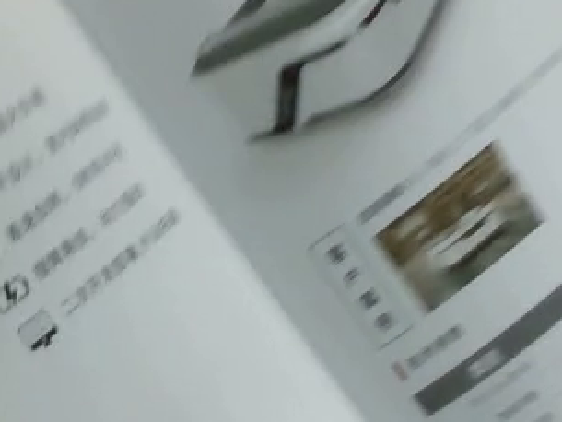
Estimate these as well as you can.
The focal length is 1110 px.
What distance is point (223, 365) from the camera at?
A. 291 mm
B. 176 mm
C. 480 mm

A

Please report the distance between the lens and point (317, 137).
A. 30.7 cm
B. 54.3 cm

A

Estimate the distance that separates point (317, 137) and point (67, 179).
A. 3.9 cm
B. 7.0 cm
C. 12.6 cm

B

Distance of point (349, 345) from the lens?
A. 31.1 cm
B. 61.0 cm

A

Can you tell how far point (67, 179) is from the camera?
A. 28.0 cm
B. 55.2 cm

A

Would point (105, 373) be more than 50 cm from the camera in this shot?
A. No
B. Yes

A

